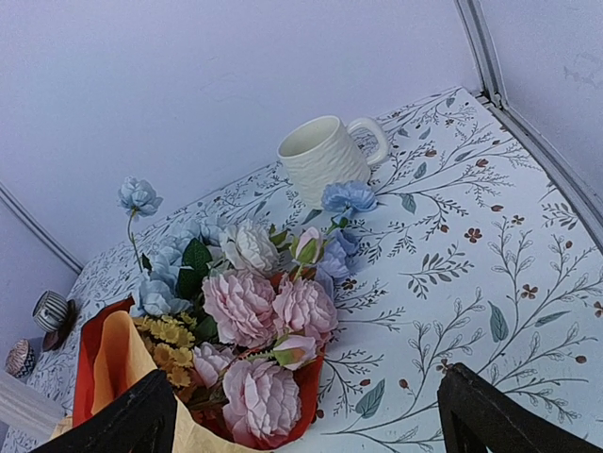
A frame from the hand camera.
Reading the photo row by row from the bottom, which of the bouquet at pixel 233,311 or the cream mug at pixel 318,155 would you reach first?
the bouquet
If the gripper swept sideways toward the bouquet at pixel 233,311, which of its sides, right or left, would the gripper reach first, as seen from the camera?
right
